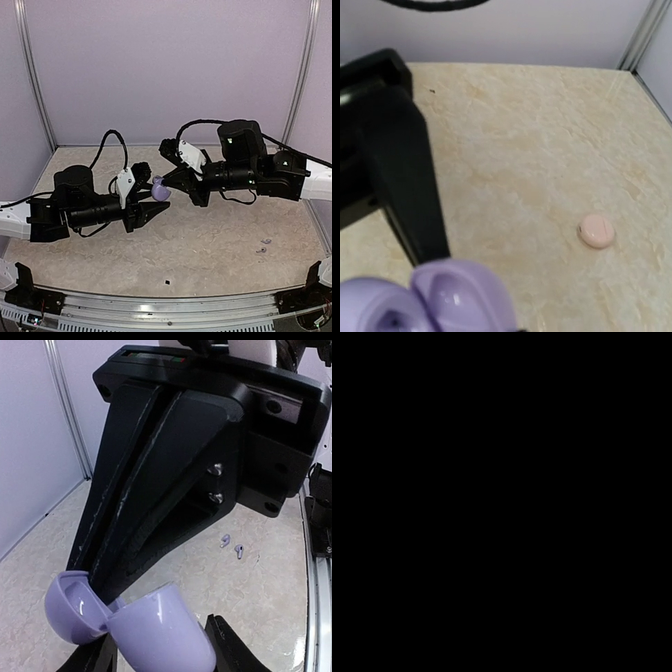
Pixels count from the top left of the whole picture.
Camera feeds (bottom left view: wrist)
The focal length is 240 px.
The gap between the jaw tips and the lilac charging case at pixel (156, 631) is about 29 mm.
